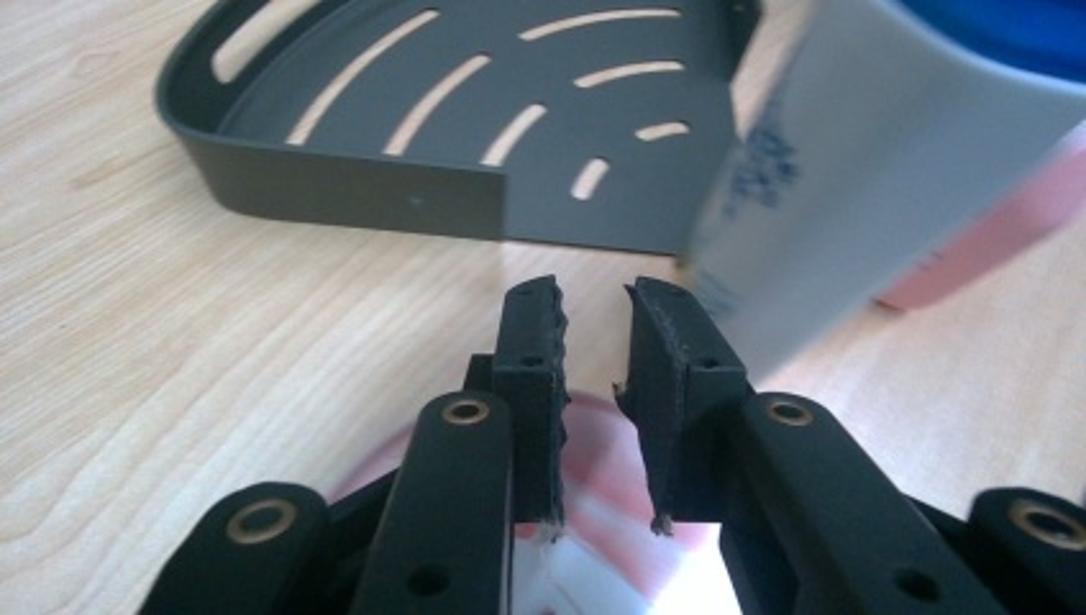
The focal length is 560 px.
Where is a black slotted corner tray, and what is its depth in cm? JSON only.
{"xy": [352, 170], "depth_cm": 18.8}
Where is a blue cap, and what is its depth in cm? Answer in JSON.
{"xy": [1028, 32], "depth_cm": 7.8}
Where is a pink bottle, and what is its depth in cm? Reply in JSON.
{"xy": [1043, 206], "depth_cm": 15.8}
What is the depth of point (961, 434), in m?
0.200
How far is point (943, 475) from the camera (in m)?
0.193
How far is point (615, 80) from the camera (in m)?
0.266
